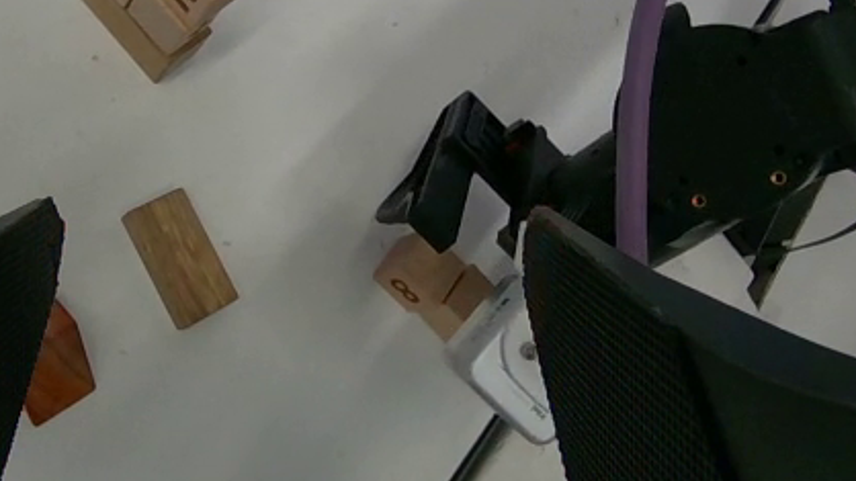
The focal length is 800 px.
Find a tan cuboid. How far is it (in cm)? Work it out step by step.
Location: (181, 254)
Edges: (151, 202), (210, 316)
Span in the image = √((210 − 151)² + (316 − 202)²) = 128 px
True span ≈ 5.9 cm
Depth = focal length × true span ÷ span in the image = 800 × 5.9 ÷ 128 = 36.9 cm
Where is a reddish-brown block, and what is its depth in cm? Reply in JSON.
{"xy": [56, 363], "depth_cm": 32.8}
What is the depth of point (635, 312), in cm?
9.4
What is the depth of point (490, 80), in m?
0.51
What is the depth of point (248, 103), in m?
0.43
